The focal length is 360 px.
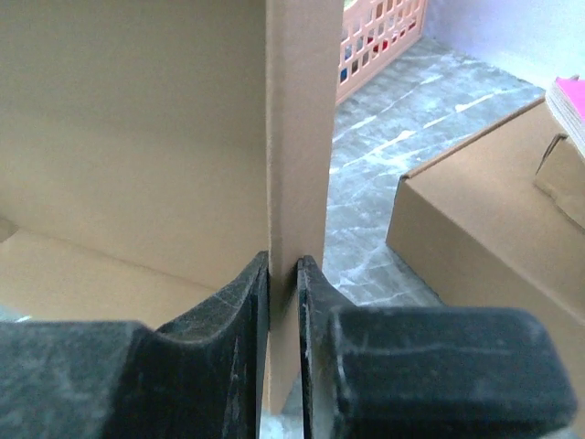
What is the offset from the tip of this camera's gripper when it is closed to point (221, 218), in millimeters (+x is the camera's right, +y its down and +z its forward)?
(-39, -16, 47)

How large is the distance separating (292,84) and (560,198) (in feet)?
0.538

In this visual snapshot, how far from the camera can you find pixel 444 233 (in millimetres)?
197

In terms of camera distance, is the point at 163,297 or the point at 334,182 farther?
the point at 334,182

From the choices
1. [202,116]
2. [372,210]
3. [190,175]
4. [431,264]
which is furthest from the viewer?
[372,210]

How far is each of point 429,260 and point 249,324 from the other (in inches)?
6.27

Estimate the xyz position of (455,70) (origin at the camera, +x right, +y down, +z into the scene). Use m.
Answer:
(0.176, -0.165, 0.403)

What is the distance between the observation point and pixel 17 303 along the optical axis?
236 mm

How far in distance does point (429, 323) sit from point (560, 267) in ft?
0.562

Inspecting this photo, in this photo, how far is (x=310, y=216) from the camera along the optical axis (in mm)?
146

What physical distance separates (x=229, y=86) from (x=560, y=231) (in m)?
0.175

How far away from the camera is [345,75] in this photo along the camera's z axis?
36.4cm

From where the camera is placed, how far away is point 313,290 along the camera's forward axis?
0.330 feet

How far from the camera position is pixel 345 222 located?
0.271 m

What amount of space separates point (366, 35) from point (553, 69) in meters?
0.204

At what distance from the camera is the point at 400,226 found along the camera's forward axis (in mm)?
230

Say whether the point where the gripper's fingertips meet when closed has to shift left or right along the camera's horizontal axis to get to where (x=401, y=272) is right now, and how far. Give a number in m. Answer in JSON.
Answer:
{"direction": "right", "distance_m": 0.072}

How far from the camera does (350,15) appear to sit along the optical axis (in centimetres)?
32.2

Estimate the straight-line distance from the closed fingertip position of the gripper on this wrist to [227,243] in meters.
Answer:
0.065

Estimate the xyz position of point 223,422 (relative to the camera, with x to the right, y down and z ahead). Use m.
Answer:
(-0.014, 0.039, 0.068)

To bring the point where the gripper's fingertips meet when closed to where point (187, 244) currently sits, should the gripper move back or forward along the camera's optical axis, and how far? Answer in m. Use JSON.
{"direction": "forward", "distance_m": 0.064}

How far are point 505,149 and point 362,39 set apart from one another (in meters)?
0.217

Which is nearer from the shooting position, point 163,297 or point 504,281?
point 504,281

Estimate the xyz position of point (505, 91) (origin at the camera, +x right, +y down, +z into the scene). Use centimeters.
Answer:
(21.4, -13.1, 36.9)

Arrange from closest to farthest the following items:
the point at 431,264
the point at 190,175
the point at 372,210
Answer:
the point at 190,175 < the point at 431,264 < the point at 372,210

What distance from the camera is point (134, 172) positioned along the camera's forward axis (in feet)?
0.657

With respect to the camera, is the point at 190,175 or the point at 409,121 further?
the point at 409,121
